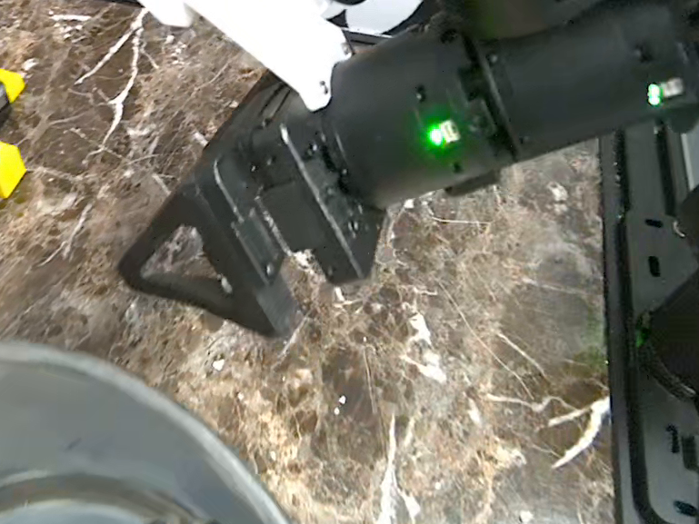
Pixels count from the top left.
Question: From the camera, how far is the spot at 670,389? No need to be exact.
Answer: Around 0.42 m.

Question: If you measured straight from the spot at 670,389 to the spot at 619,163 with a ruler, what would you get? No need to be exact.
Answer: Around 0.17 m.

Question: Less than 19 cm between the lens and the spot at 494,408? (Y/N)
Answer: N.

